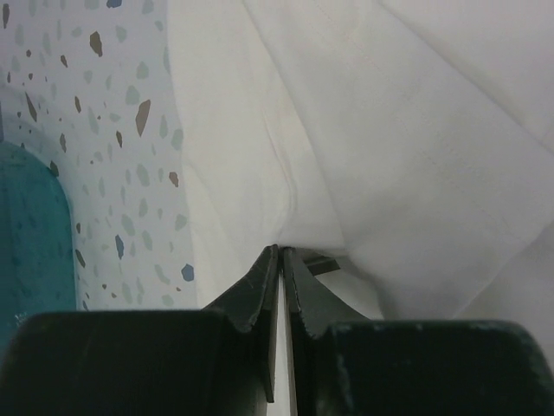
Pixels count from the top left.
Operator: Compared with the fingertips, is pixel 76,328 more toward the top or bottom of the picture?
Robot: bottom
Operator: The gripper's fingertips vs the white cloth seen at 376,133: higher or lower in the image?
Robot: lower
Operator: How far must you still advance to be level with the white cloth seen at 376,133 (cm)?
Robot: 2.2
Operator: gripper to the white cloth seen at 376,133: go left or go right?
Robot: right
